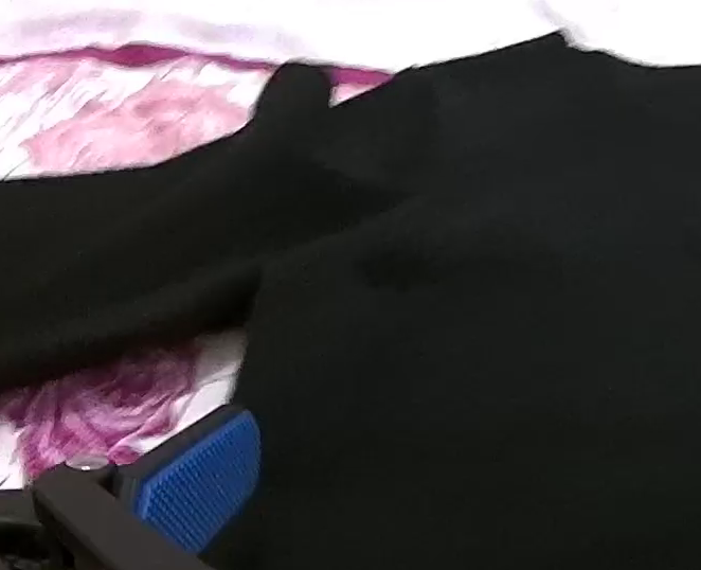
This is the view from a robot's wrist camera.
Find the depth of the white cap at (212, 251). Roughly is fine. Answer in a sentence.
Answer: I can't tell, because I don't see any white cap.
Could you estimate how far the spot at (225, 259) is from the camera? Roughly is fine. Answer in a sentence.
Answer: The depth is 24 centimeters.
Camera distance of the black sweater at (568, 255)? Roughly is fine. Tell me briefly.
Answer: Roughly 25 centimeters from the viewpoint.
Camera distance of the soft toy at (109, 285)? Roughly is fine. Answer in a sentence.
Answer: This photo doesn't show any soft toy.
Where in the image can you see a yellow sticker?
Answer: The camera can't see the yellow sticker from here.
